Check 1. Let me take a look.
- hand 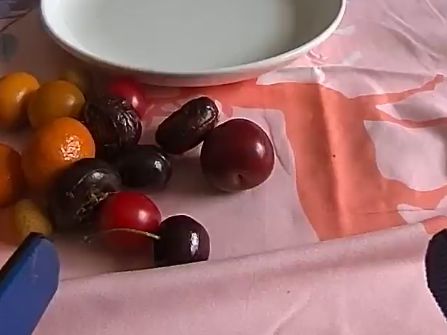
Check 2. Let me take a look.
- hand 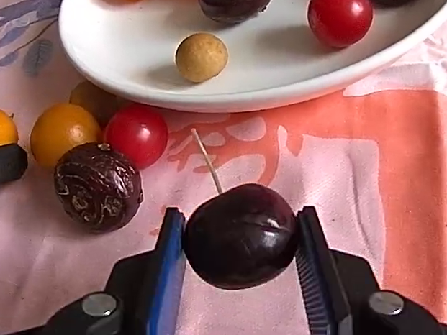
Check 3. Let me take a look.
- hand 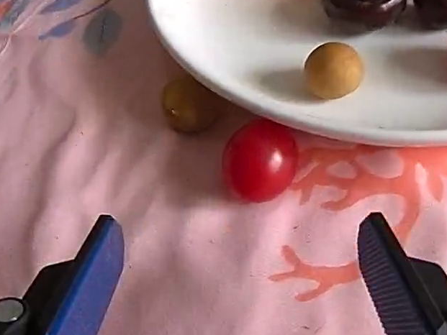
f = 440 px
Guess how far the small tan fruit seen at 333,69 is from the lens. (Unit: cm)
17.6 centimeters.

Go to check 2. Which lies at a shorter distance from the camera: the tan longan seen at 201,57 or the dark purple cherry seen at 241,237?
The dark purple cherry.

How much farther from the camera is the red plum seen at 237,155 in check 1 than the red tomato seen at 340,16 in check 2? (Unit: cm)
3.0 centimeters.

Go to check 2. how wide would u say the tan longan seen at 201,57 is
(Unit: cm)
2.6 centimeters.

